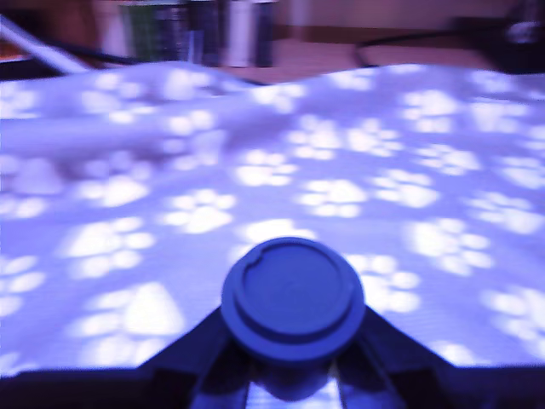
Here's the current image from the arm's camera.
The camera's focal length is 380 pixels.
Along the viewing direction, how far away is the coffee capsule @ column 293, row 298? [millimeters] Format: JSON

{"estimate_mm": 93}

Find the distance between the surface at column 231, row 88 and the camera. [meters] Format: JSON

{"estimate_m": 0.241}

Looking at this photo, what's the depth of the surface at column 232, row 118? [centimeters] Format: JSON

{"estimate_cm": 20.2}

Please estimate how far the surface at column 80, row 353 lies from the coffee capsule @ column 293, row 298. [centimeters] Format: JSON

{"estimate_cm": 7.5}

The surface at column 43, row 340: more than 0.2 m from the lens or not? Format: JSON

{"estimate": false}

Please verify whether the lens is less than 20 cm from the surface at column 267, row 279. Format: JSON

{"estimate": true}

